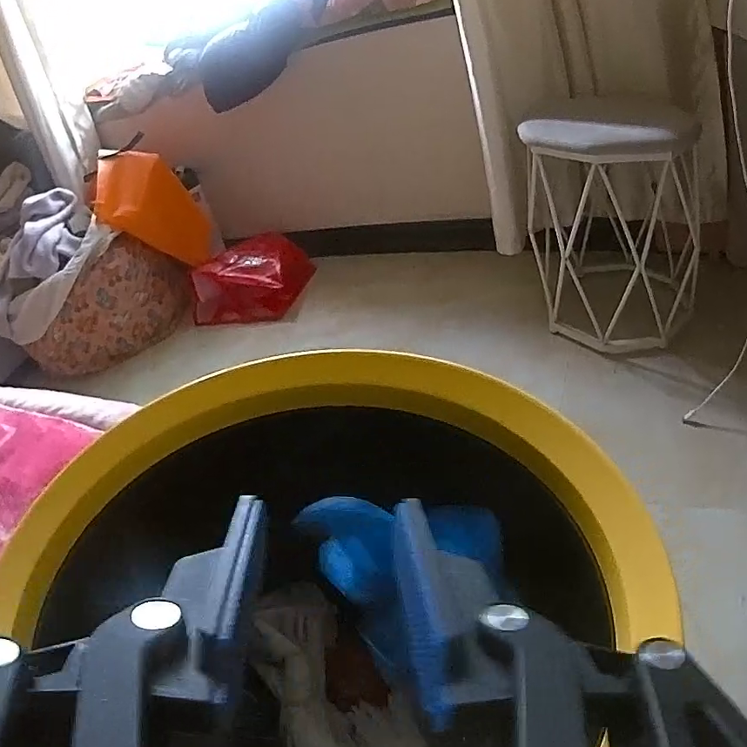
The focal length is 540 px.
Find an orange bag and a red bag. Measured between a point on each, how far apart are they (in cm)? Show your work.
Orange bag: at (151, 204), depth ≈ 139.5 cm
Red bag: at (251, 278), depth ≈ 143.3 cm
Difference in the image plane ≈ 36.5 cm
Depth difference = 143.3 - 139.5 = 3.8 cm
Total distance = √(difference in the image plane² + depth difference²) = √(36.5² + 3.8²) = 36.7 cm
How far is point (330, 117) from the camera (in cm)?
129.2
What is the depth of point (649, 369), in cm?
86.9
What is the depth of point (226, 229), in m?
1.686
